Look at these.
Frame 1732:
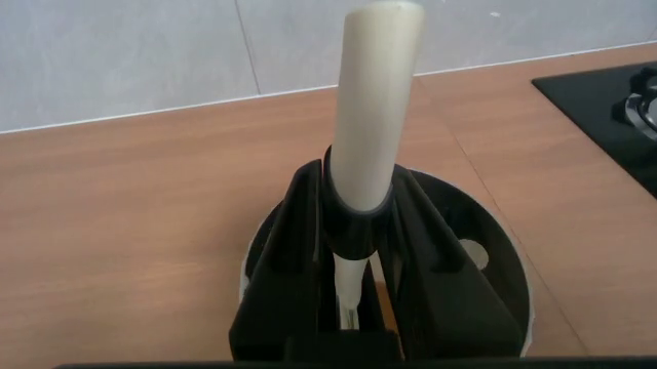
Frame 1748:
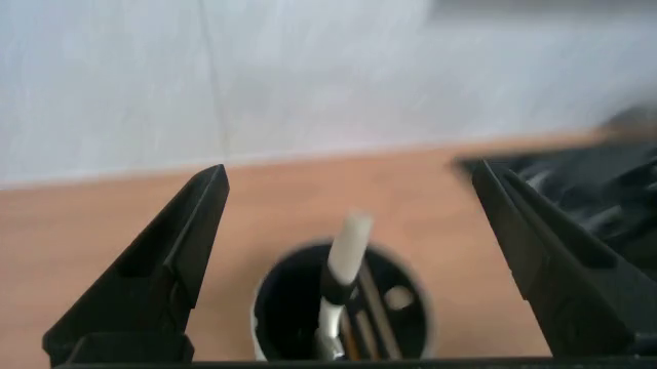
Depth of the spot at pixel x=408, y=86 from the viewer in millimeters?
That's 778 mm.
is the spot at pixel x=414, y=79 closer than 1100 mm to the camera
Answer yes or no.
yes
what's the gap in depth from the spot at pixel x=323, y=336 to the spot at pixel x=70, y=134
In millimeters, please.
398 mm behind.
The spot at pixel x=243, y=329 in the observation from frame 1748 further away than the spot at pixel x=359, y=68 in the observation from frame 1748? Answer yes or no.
no
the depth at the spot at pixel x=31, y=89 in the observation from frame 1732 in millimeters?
Somewhere near 614 mm.
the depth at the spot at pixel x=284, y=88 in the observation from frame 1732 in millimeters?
Roughly 686 mm.
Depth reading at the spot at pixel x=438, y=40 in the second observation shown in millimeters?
722 mm.
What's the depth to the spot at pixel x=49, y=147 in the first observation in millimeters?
That's 578 mm.
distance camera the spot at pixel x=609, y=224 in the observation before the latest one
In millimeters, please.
I'd say 435 mm.
